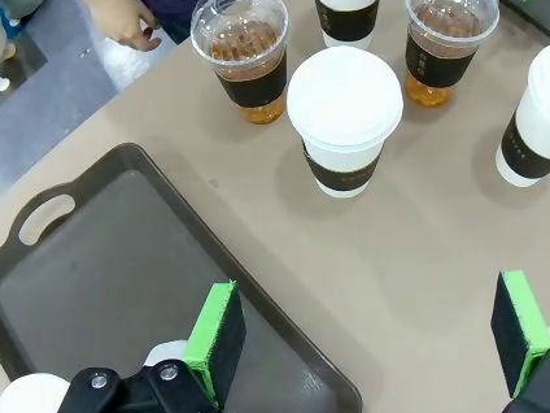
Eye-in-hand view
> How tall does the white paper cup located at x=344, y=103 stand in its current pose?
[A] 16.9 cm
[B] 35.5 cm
A
